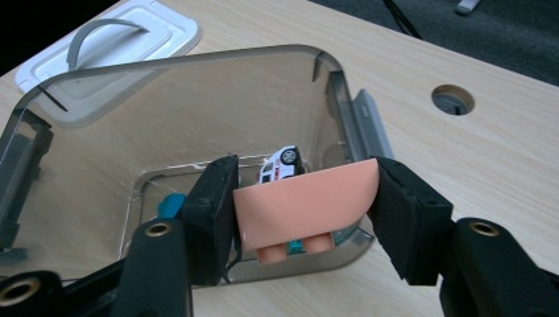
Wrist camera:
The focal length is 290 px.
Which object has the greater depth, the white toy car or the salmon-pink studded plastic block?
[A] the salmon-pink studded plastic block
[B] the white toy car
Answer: B
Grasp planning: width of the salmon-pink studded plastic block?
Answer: 2.5 centimeters
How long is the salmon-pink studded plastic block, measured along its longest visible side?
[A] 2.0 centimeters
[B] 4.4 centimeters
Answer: B
